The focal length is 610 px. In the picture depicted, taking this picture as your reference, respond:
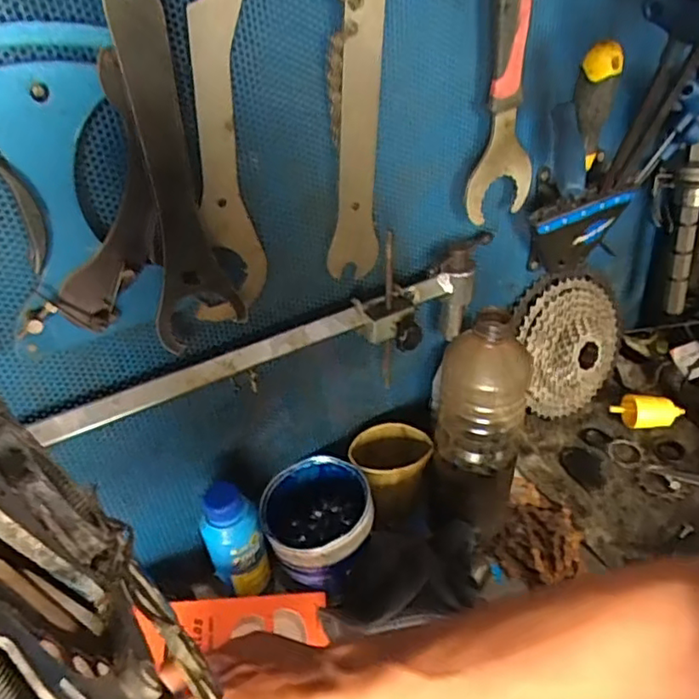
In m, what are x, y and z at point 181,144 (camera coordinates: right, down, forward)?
(-0.102, -0.124, 0.363)

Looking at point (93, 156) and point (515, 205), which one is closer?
point (93, 156)

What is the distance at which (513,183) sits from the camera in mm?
559

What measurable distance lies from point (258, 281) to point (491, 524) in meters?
0.363

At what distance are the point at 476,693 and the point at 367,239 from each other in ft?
1.096

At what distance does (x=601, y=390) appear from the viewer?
77.0 centimetres

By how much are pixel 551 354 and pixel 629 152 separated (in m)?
0.227

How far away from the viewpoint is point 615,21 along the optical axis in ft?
1.984

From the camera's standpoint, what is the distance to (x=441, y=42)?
1.494 feet

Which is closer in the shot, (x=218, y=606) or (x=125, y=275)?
(x=125, y=275)

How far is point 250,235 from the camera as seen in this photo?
45.1cm

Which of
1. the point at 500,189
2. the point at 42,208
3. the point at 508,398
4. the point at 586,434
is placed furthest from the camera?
the point at 586,434

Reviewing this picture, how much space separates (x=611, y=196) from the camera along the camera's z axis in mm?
581

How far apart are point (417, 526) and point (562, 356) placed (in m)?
0.245

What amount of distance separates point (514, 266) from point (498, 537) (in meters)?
0.279

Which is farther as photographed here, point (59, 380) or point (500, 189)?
point (500, 189)

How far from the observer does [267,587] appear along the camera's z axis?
592 mm

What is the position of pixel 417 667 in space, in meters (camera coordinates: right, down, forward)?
(0.043, 0.202, 0.404)

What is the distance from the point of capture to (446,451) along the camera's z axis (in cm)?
55.8

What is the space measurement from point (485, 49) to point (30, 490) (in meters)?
0.461

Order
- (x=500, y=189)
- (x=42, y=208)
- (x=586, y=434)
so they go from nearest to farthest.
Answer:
1. (x=42, y=208)
2. (x=500, y=189)
3. (x=586, y=434)

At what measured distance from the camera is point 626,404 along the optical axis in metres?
0.734

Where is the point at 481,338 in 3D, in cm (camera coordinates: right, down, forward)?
(10.4, -0.9, 48.3)
